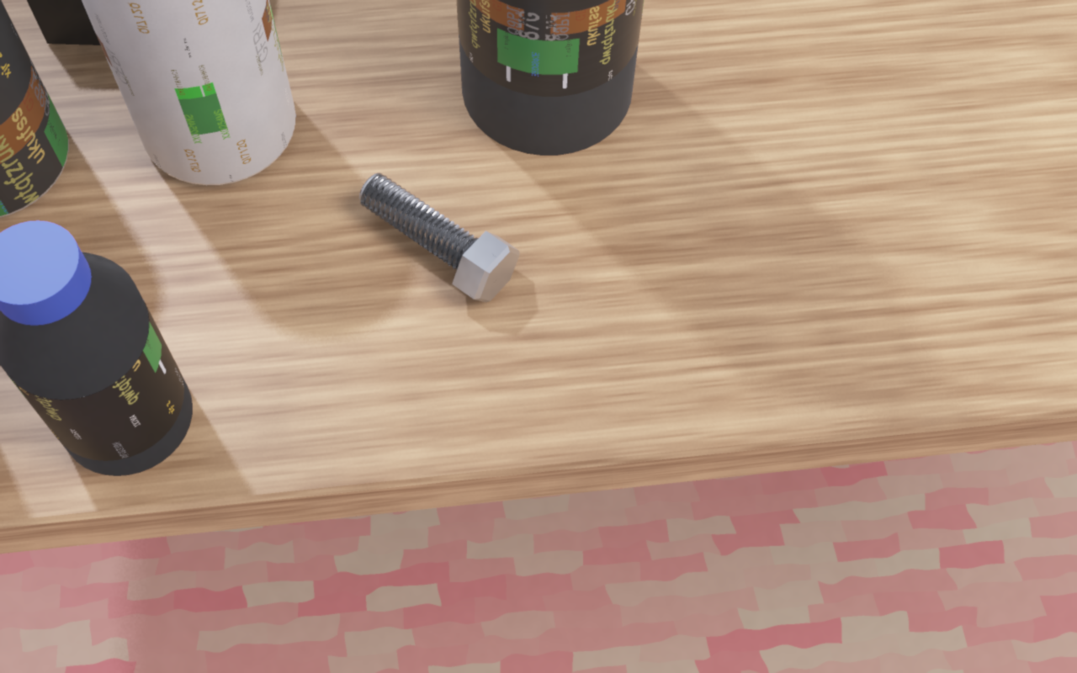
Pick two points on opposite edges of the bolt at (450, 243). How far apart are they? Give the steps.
True span ≈ 7.2 cm
Edge pixels: (363, 184), (507, 282)
Apparent span = sqrt((507 - 363)^2 + (282 - 184)^2) = 174 px
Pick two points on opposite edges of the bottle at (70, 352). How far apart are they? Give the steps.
True span ≈ 4.8 cm
Edge pixels: (14, 383), (149, 310)
Apparent span = sqrt((149 - 14)^2 + (383 - 310)^2) = 153 px
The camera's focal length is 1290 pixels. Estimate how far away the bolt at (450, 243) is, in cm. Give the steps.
Depth = focal length * true span / apparent span = 1290 * 7.2 / 174 = 53.4 cm
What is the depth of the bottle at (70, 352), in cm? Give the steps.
Depth = focal length * true span / apparent span = 1290 * 4.8 / 153 = 40.5 cm
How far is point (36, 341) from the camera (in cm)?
40.4
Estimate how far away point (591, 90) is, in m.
0.522
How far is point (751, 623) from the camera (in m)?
1.264
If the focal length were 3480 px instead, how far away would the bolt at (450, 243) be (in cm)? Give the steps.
Depth = focal length * true span / apparent span = 3480 * 7.2 / 174 = 144.0 cm
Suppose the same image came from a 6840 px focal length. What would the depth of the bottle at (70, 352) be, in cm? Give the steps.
Depth = focal length * true span / apparent span = 6840 * 4.8 / 153 = 214.6 cm
